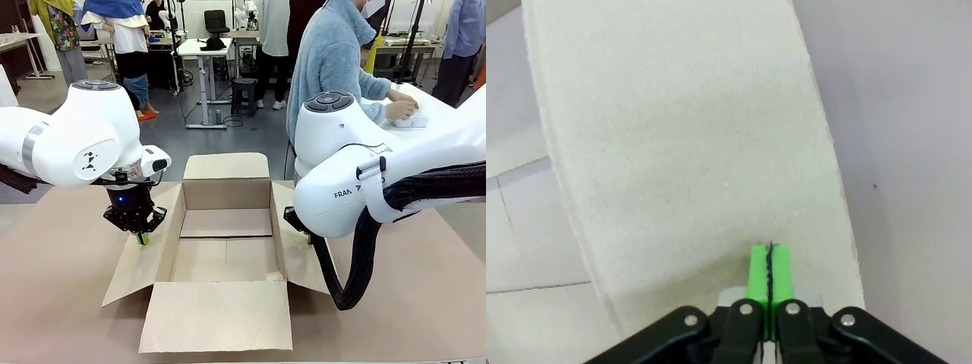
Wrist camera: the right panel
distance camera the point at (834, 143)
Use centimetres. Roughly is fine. 22 cm
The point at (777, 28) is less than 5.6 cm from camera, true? No
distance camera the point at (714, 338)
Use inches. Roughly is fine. 4 in
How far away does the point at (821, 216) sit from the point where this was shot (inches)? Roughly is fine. 6 in
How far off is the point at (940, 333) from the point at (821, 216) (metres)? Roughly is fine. 0.20 m
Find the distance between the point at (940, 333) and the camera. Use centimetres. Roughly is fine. 24 cm
